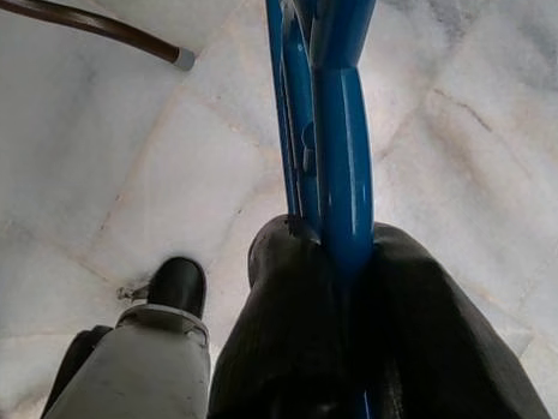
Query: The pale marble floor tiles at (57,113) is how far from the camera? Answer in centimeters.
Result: Approximately 60 centimeters.
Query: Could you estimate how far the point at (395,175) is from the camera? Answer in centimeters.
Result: Approximately 67 centimeters.
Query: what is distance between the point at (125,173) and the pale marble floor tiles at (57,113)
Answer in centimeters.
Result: Approximately 11 centimeters.
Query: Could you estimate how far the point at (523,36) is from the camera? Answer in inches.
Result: Approximately 27 inches.
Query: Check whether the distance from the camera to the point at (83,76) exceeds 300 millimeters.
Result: Yes.
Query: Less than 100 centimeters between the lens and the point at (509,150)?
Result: Yes.
